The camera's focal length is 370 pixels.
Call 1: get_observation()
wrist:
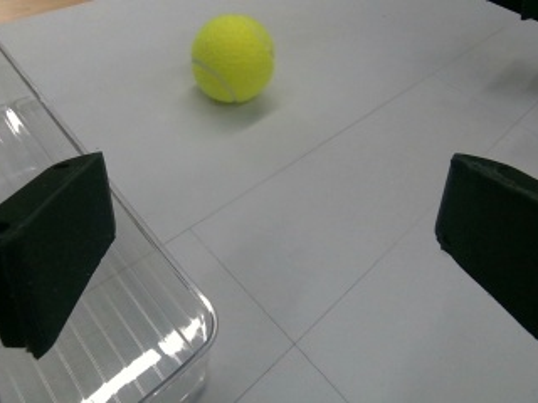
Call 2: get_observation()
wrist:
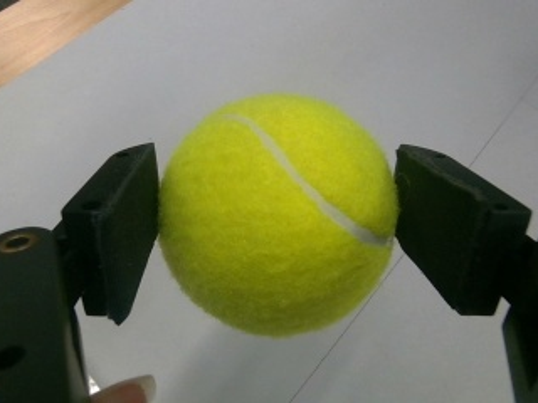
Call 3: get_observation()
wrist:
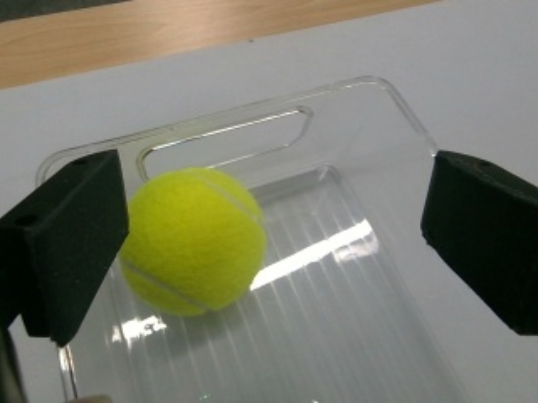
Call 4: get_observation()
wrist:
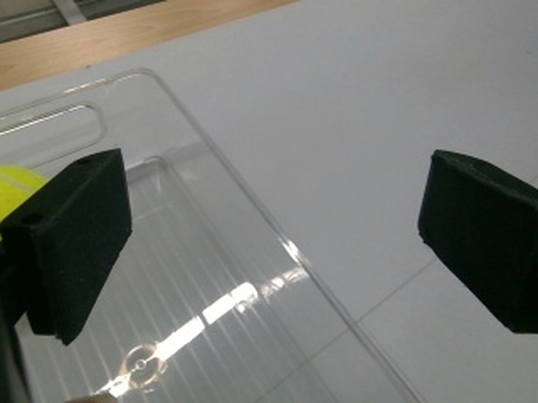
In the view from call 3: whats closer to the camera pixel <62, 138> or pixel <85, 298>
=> pixel <85, 298>
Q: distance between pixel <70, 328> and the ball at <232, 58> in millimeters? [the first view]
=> 201
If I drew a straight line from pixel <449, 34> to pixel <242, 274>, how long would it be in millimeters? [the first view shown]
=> 417
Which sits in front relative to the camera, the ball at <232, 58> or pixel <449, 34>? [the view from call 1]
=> ball at <232, 58>
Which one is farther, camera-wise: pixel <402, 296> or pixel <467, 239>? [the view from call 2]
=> pixel <402, 296>
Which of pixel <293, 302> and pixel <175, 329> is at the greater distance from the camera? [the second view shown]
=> pixel <175, 329>
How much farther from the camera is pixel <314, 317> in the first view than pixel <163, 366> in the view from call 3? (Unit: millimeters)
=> 32
